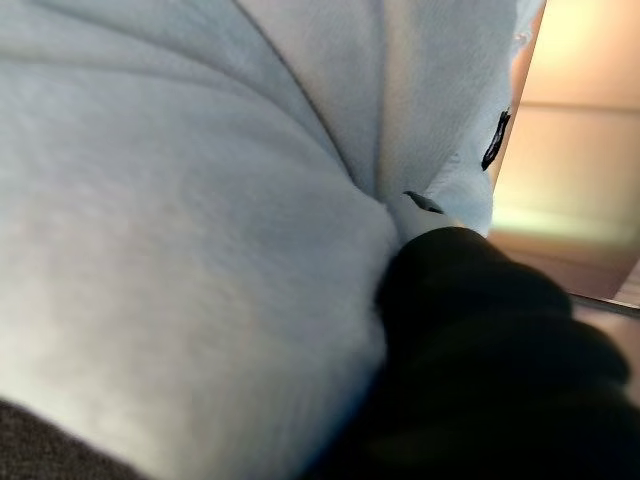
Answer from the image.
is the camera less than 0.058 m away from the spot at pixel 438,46 Nope.
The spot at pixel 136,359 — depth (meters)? Around 0.043 m.
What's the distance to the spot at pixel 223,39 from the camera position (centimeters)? Close to 6.9 cm.
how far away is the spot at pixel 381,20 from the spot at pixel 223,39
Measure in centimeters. Approximately 4.1 cm.
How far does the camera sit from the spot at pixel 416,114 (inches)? Looks like 3.5 in.
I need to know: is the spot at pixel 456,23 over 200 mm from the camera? Nope.
